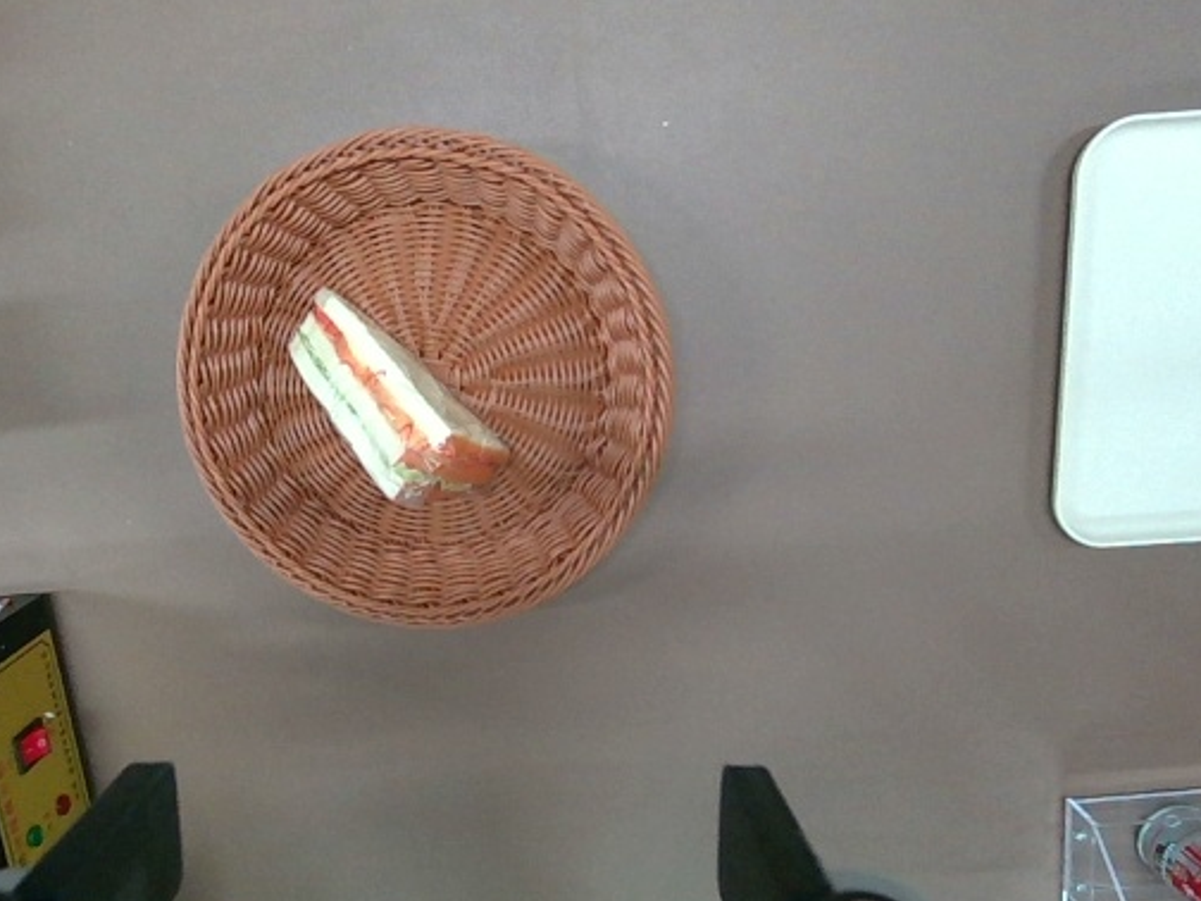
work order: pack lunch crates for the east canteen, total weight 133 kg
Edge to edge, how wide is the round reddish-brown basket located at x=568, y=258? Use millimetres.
292 mm.

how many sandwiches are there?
one

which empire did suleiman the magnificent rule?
he ruled the ottoman empire.

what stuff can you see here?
wicker basket, sandwich, pale tray, yellow panel, clear container, gripper jaws

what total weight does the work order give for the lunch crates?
the work order gives a total weight of 133 kg.

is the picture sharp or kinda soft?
a bit soft and grainy

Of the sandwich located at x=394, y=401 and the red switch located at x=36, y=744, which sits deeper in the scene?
The red switch.

